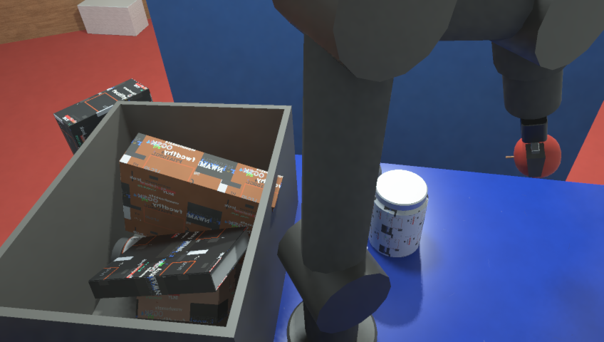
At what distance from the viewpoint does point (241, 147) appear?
77.3 centimetres

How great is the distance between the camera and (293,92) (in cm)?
124.6

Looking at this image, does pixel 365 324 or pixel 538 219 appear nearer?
pixel 365 324

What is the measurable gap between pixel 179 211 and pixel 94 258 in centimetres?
18.3

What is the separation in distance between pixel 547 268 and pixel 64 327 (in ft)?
2.282

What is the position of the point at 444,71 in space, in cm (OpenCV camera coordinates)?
(35.9, -25.1, 111.2)

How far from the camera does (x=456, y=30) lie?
350 mm

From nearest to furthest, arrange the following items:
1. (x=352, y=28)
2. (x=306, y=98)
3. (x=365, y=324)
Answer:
1. (x=352, y=28)
2. (x=306, y=98)
3. (x=365, y=324)

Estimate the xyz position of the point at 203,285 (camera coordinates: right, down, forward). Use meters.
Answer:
(-0.114, 0.132, 0.508)

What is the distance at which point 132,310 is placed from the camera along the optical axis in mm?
691

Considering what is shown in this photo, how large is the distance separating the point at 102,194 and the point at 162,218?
0.436ft

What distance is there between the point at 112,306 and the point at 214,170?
29.9 cm

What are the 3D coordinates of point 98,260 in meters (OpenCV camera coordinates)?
(-0.323, 0.142, 0.699)

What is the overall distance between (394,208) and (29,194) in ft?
6.892

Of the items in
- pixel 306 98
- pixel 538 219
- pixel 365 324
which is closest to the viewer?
pixel 306 98

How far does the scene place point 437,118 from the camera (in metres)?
1.205

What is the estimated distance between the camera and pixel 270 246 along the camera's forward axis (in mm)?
584

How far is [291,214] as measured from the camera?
774mm

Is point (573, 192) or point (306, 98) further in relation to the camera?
point (573, 192)

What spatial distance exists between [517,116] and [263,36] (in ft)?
2.588

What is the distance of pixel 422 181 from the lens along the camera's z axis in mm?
700

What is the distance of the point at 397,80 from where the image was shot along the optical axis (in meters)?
1.156
